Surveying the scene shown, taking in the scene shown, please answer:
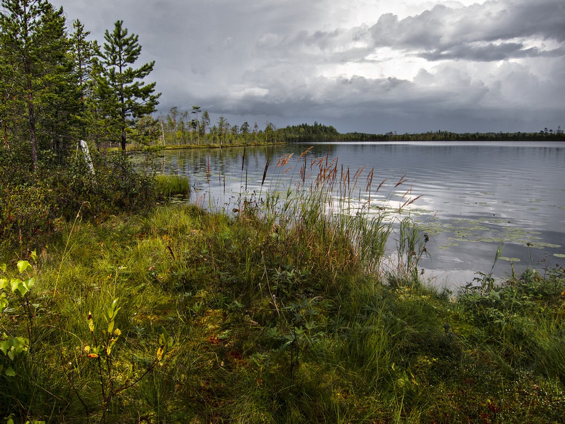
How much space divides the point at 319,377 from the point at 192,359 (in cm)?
101

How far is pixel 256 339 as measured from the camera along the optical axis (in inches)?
102

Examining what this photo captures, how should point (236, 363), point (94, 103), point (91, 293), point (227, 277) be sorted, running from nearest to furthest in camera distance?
1. point (236, 363)
2. point (91, 293)
3. point (227, 277)
4. point (94, 103)

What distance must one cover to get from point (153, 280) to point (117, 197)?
5.34 m

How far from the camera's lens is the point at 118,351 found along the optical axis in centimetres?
234

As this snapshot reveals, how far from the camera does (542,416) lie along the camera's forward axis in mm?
1868

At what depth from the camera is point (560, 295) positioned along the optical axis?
12.8ft

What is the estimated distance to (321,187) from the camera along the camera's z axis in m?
5.34

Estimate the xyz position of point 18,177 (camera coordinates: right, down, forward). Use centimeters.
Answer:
(-674, -87, 736)

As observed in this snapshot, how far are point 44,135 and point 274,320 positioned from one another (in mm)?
18877

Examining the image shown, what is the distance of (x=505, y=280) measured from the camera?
512 centimetres

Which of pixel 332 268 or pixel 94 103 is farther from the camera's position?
pixel 94 103

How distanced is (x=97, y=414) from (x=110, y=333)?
0.63m

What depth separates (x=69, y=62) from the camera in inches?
542

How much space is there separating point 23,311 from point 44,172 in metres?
7.33

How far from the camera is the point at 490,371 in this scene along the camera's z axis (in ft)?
7.57

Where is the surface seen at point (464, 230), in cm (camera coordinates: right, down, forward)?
(507, 53, 802)

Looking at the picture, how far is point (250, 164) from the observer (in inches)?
1271

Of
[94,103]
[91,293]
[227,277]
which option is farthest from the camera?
[94,103]

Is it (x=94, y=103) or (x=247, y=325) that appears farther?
(x=94, y=103)

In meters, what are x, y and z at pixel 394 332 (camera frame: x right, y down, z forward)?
(1.07, 1.15, 2.76)

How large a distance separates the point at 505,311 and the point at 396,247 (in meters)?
3.50

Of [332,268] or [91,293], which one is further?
[332,268]
